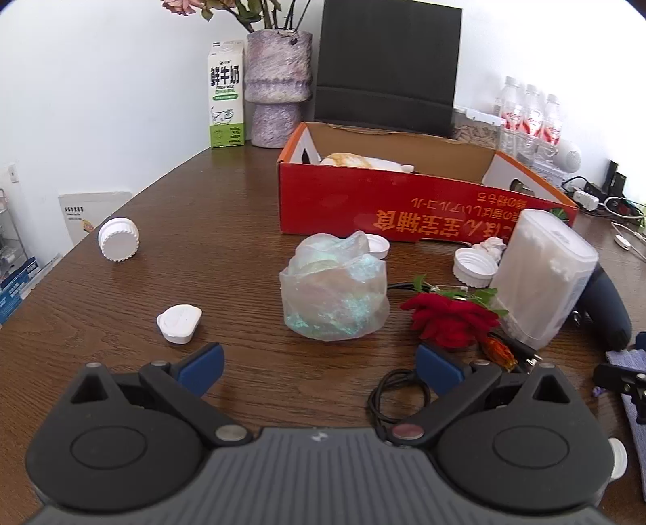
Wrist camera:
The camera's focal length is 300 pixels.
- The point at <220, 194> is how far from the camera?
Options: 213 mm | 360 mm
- 360 mm
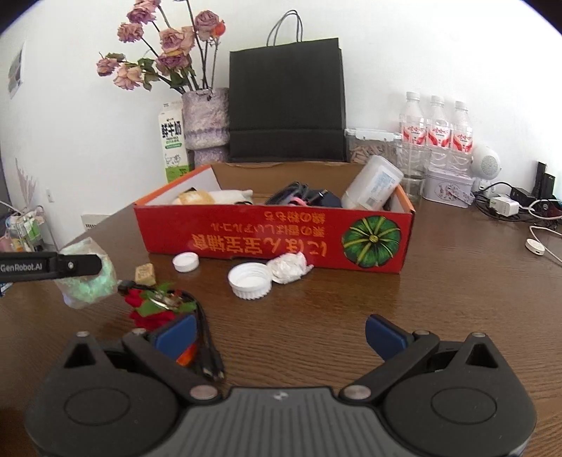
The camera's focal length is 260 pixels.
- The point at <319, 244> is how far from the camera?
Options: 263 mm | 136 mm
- 263 mm
